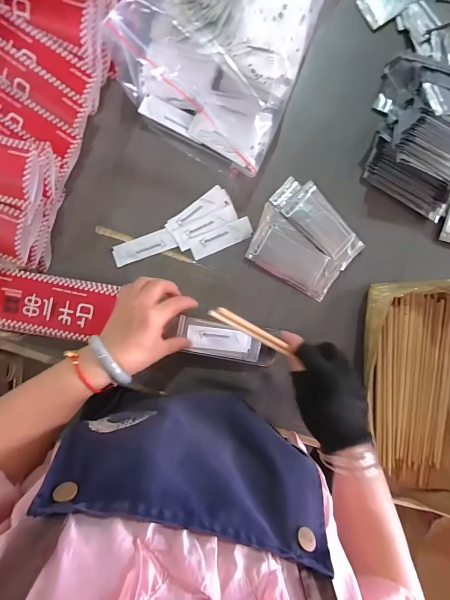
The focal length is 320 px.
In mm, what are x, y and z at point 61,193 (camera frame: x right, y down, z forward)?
(-227, -148, 441)

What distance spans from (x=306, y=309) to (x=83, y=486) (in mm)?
351

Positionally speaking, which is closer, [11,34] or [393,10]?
[11,34]

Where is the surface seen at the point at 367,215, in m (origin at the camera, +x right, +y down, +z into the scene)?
(0.211, -0.126, 0.472)

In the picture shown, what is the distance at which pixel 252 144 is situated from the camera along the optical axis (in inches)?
17.04

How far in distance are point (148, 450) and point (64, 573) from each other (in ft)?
0.293

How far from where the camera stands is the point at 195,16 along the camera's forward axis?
0.374 m

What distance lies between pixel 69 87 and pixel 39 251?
212mm

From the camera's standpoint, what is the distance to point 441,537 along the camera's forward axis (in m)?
0.512

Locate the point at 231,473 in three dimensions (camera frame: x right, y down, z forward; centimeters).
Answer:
(0.5, 14.5, 26.4)

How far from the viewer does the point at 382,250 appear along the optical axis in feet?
1.525

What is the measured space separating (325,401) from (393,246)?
10.09 inches

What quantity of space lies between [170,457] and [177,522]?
49 millimetres

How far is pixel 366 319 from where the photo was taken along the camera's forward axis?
0.449 meters

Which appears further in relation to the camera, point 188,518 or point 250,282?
point 250,282

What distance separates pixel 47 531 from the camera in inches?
8.07

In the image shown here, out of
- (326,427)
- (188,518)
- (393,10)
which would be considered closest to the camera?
(188,518)

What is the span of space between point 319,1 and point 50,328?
0.559 metres

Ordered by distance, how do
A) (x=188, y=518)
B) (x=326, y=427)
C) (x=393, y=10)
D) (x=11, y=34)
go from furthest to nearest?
1. (x=393, y=10)
2. (x=11, y=34)
3. (x=326, y=427)
4. (x=188, y=518)

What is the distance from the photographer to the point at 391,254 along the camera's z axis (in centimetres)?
46.4

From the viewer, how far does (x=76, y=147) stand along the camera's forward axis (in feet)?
1.384

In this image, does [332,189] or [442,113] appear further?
[332,189]

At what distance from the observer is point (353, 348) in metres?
0.472
